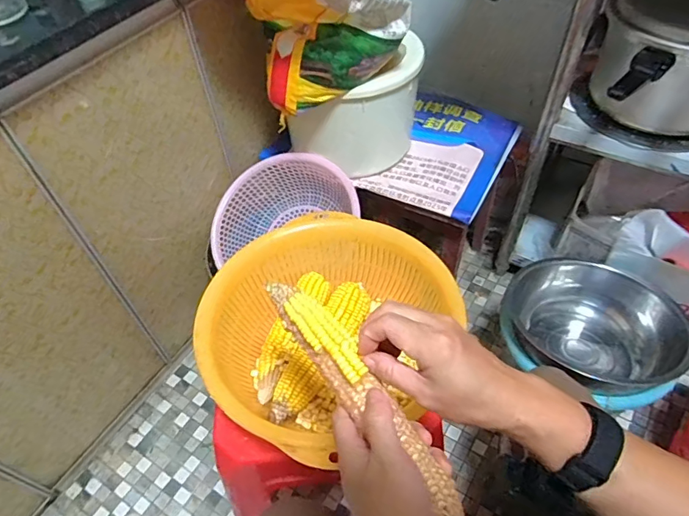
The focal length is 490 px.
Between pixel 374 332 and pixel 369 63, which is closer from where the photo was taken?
pixel 374 332

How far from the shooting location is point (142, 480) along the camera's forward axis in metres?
1.013

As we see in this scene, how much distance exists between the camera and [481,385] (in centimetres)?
33.2

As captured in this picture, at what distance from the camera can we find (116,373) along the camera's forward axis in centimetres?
100.1

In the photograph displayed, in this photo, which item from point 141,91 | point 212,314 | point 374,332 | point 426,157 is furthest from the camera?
point 426,157

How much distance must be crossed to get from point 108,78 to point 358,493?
705 mm

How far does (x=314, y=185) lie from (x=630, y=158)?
617mm

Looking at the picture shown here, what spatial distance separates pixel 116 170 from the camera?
2.676 ft

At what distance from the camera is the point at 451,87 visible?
1482 mm

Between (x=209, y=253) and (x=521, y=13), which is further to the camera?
(x=521, y=13)

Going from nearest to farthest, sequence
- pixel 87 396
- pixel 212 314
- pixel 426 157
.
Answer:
pixel 212 314
pixel 87 396
pixel 426 157

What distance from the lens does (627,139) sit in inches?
36.62

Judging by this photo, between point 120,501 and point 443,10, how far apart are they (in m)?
1.420

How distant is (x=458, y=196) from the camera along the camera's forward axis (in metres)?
0.996

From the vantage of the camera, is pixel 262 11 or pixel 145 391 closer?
pixel 262 11

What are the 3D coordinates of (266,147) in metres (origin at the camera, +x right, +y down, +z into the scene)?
(-0.179, -0.254, 1.123)

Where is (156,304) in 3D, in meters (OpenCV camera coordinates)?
(-0.400, 0.098, 1.025)

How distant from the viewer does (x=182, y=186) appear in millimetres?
969

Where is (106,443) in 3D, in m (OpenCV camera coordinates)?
(-0.532, 0.414, 1.071)

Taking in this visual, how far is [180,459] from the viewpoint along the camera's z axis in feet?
3.408

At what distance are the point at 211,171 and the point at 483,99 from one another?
0.879 meters

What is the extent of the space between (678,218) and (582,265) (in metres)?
0.238

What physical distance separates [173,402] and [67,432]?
0.232m
